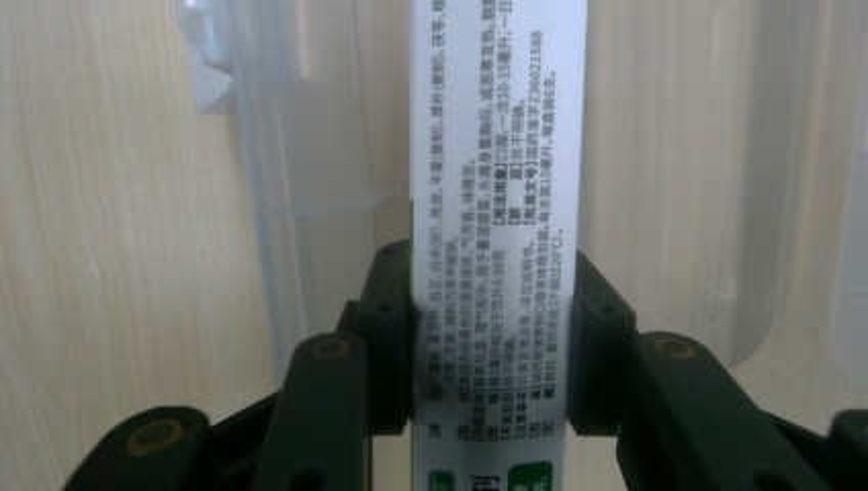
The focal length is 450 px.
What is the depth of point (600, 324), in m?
0.08
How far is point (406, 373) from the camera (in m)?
0.08
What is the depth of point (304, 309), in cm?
20.3
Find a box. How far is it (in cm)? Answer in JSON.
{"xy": [496, 203], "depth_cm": 7.7}
